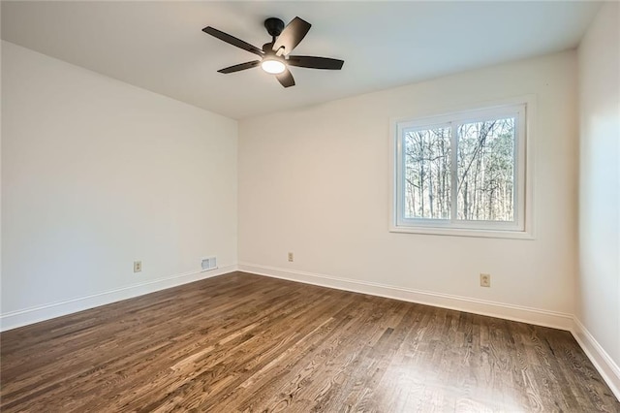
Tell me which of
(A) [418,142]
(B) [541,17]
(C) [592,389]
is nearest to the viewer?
(C) [592,389]

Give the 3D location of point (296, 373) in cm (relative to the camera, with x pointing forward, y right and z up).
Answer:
(178, -8, -106)

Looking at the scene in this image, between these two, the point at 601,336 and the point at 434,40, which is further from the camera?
the point at 434,40

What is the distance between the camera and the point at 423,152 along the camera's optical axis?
3.15m

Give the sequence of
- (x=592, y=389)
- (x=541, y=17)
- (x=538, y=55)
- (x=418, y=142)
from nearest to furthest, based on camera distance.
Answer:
(x=592, y=389) < (x=541, y=17) < (x=538, y=55) < (x=418, y=142)

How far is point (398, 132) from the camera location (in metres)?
3.22

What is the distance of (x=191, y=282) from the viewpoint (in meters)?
3.81

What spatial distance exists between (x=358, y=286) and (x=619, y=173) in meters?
2.46

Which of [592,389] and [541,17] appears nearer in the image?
[592,389]

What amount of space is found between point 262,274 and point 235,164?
180 cm

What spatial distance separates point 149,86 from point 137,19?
4.32 ft

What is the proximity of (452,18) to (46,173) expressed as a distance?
3.64 metres

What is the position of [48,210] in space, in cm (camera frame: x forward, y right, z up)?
(260, -242, -4)

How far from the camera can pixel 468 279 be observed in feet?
9.21

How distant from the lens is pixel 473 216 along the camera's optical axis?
286cm

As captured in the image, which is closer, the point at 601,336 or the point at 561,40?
the point at 601,336

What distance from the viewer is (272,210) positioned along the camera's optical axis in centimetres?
419

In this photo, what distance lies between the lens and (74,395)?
5.16 feet

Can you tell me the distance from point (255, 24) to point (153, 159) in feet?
7.06

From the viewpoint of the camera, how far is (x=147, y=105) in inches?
132

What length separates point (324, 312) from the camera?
2793 millimetres

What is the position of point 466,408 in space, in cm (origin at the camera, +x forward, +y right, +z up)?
(148, 82, -106)

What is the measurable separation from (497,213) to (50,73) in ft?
14.5
